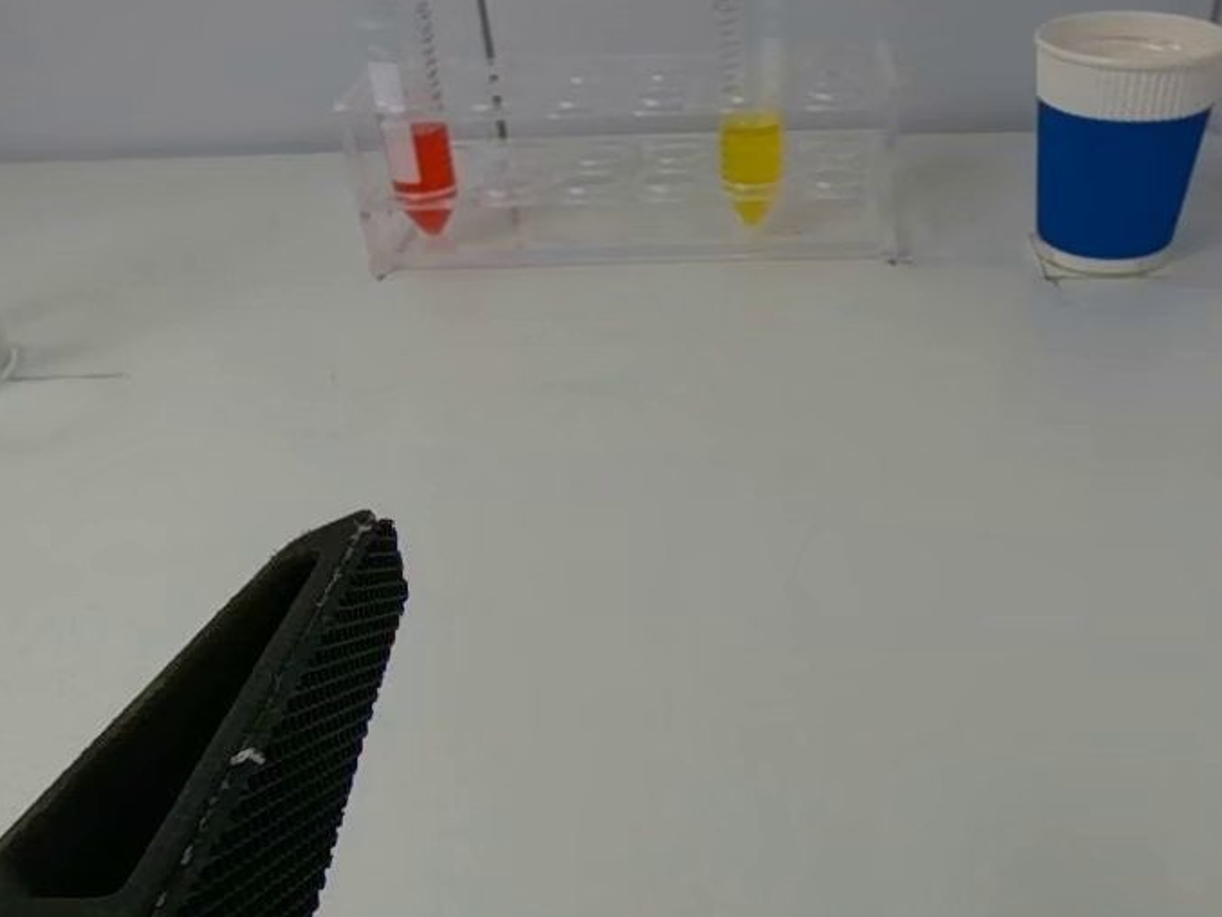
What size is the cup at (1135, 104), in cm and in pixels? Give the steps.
True size ≈ 10.9 cm
Opposite edges: (1135, 11), (1135, 273)
Size in pixels = 273 - 11 = 262 px
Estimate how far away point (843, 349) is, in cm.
45.7
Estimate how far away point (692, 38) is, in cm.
64.4
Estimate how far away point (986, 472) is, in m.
0.39
